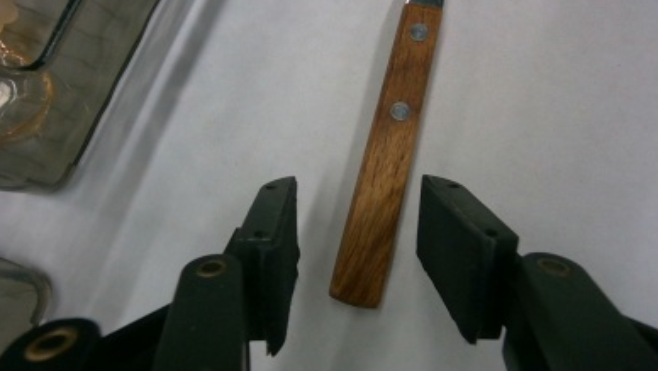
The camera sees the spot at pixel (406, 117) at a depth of five inches.
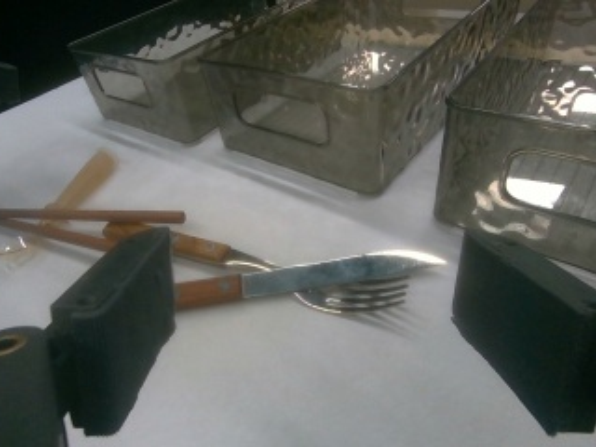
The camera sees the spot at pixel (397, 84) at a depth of nine inches.
